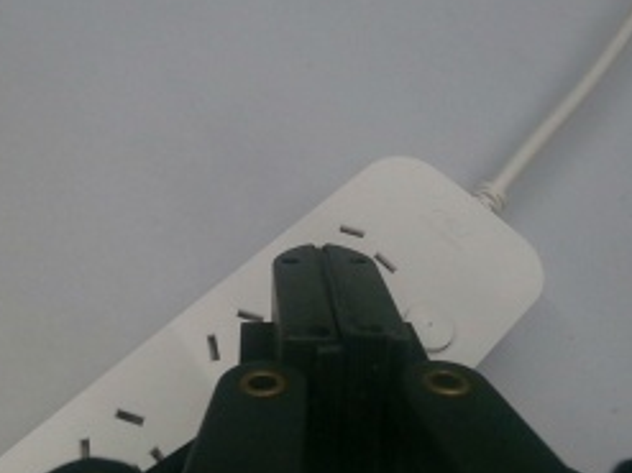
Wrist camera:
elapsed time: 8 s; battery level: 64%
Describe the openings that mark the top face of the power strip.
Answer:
The top face has short, narrow dark slots set at different angles.
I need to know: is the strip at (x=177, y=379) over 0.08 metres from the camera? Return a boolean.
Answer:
True
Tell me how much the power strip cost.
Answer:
I can't tell what the power strip cost from a photo.
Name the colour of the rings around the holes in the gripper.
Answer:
The rings are a brassy gold colour.
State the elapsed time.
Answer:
The elapsed time is 8 s.
